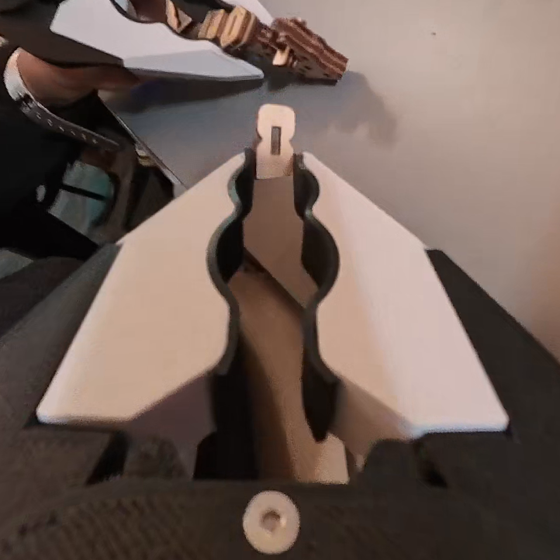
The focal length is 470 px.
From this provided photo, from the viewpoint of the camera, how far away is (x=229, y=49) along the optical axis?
18.9 centimetres

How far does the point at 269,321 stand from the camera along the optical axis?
21.1cm

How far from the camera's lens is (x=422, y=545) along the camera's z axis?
0.05m

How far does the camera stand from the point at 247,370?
21.6cm

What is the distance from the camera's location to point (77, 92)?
27.6 cm

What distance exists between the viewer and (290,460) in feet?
0.65

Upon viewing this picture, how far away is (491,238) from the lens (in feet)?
0.45

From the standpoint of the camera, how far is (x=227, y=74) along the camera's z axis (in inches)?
8.01

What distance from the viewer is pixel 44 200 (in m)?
1.05
